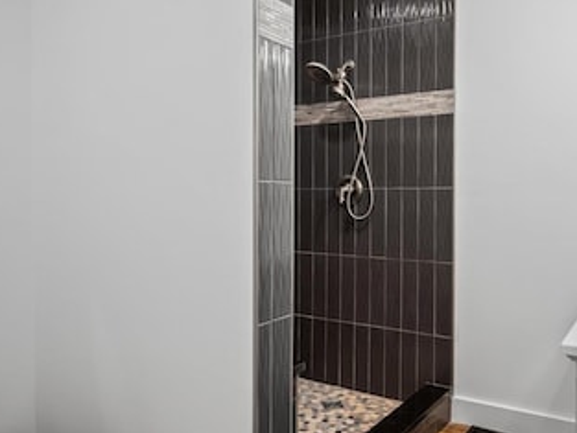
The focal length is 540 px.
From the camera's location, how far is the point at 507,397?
8.50 ft

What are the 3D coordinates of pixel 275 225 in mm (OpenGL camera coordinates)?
(-32, -23, -1549)

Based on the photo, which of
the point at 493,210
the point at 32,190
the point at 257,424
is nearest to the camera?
the point at 257,424

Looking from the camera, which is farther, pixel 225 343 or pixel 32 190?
pixel 32 190

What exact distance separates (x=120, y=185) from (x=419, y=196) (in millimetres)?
1572

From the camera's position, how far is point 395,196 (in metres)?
2.87

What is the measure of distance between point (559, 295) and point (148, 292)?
5.93 ft

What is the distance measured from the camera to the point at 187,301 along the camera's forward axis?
167 cm

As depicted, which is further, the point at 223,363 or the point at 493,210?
the point at 493,210

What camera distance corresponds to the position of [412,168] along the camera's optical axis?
280 centimetres

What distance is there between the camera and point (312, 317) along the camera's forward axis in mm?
3258

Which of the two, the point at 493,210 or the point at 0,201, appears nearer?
the point at 0,201

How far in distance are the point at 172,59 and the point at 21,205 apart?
0.93 meters

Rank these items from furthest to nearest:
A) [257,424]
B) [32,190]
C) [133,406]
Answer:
1. [32,190]
2. [133,406]
3. [257,424]

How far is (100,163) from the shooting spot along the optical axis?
1904mm

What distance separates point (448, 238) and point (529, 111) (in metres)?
0.74

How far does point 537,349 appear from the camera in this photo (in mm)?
2488

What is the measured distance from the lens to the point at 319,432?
2.62m

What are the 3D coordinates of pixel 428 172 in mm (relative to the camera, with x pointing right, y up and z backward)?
(739, 236, -2746)

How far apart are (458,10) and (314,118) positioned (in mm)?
1010

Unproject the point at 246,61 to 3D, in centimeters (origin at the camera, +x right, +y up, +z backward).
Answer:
(-11, 43, -148)

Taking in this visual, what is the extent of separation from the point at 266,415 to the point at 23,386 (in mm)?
1143

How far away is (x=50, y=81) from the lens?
6.78 feet
